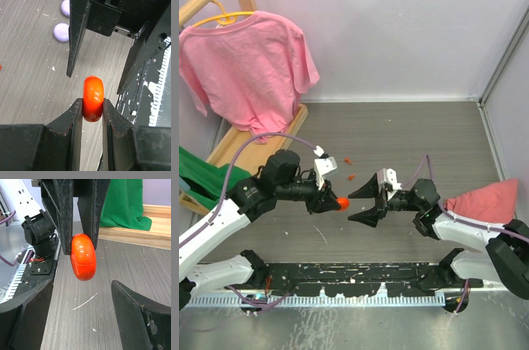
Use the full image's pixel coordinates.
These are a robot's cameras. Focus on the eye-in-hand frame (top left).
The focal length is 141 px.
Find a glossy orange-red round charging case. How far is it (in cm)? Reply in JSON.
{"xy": [93, 93], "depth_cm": 13.1}
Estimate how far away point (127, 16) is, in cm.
17.0
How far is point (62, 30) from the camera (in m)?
0.365
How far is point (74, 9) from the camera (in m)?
0.137
